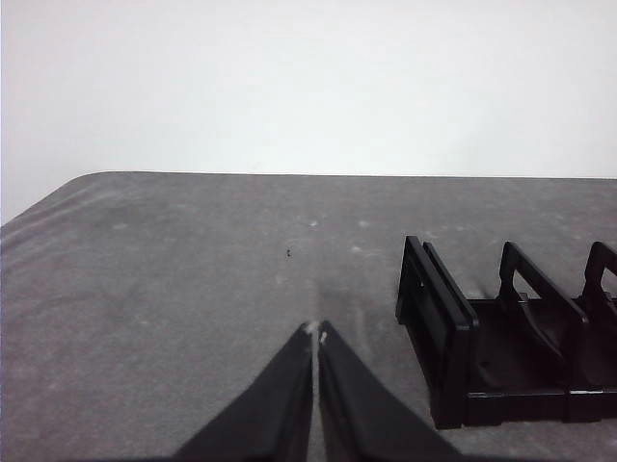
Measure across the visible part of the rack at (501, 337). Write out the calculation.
Actual size: about 13.5 cm
Edges: (506, 243), (506, 421)
Size in the image = 421 - 243 = 178 px
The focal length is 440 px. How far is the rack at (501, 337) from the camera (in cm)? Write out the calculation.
Distance from the camera = focal length * actual size / size in the image = 440 * 13.5 / 178 = 33.4 cm
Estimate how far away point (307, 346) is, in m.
0.106
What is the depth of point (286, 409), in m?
0.080
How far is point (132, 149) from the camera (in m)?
0.729
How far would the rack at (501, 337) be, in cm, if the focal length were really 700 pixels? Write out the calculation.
Distance from the camera = focal length * actual size / size in the image = 700 * 13.5 / 178 = 53.1 cm
